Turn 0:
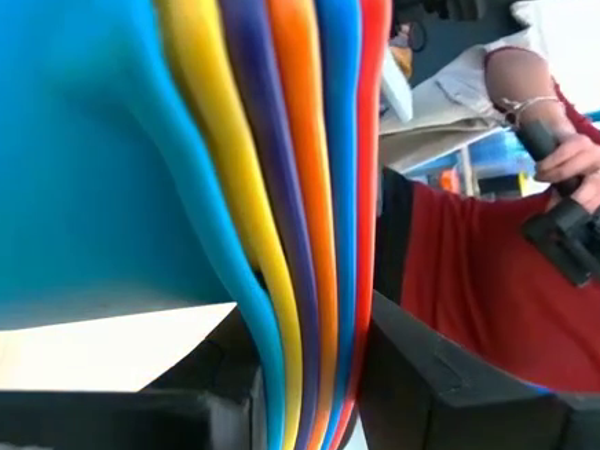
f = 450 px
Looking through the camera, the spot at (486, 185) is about 259 centimetres away.
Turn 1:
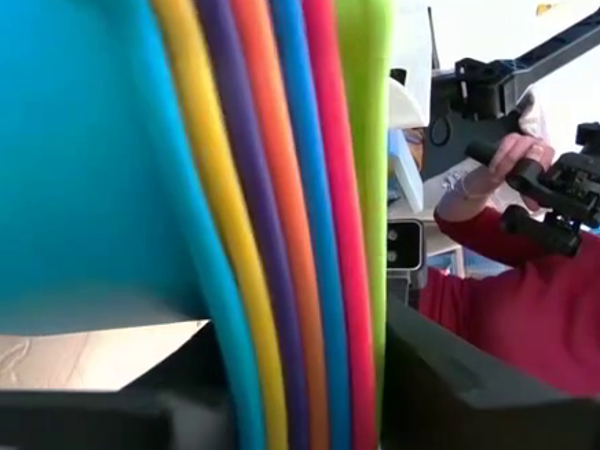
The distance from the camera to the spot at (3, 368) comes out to 9 centimetres.
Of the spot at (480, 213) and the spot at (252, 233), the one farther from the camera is the spot at (480, 213).
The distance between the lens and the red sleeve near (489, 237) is 71 centimetres.
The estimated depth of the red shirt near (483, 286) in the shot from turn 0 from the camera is 70 centimetres.
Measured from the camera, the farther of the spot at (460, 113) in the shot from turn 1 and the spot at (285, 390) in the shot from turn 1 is the spot at (460, 113) in the shot from turn 1.
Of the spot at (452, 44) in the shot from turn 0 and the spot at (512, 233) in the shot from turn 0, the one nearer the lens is the spot at (512, 233) in the shot from turn 0.
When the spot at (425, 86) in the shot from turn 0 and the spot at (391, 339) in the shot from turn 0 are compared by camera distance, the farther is the spot at (425, 86) in the shot from turn 0.
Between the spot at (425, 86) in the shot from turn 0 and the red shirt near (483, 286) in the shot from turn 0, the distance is 65 centimetres.
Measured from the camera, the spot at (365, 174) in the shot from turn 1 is 7 centimetres away.
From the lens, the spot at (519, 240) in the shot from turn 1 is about 68 centimetres away.
